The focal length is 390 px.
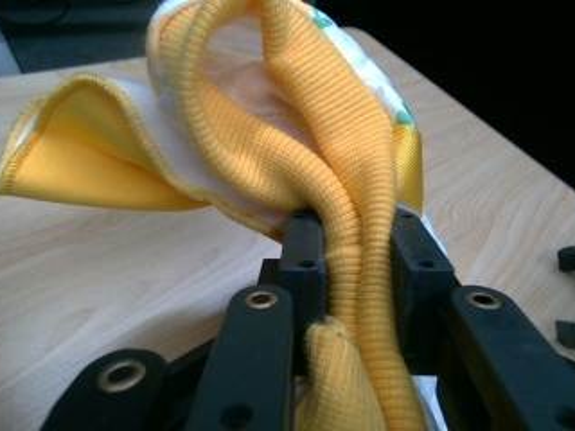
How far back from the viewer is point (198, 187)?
110mm

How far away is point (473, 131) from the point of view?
443 millimetres

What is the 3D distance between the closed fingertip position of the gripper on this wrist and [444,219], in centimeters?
25.8

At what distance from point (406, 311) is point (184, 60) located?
0.238 ft

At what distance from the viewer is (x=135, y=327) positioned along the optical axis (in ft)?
0.751

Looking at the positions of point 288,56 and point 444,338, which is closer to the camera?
point 444,338

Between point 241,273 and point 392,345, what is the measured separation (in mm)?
192

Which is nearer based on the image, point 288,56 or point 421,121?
point 288,56

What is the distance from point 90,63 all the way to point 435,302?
1.635 meters

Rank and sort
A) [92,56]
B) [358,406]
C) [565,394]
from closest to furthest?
[565,394], [358,406], [92,56]

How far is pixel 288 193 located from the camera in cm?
10.3

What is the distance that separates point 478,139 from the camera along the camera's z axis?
1.430 ft

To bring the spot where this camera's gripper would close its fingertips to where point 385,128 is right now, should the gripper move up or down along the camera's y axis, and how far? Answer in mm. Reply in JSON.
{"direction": "up", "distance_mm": 31}

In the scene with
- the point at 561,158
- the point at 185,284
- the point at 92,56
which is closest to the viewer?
the point at 185,284

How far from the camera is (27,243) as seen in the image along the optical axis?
0.817ft

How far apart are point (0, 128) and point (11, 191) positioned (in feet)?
0.781

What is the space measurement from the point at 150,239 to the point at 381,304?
215mm

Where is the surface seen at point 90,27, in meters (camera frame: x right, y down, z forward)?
(-0.764, -0.733, 1.561)

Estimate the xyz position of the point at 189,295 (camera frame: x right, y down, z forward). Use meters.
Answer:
(-0.061, 0.050, 0.248)

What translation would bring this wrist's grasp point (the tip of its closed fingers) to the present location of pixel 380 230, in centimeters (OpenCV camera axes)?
(0.5, -0.4, -2.2)

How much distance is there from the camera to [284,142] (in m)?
0.098

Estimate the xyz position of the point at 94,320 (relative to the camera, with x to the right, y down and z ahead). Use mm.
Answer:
(-109, 60, 227)

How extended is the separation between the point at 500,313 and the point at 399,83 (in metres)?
0.463

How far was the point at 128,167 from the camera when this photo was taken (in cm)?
12.8

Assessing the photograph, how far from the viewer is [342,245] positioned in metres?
0.093

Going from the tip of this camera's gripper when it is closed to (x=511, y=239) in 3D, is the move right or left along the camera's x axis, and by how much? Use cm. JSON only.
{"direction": "right", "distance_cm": 18.6}
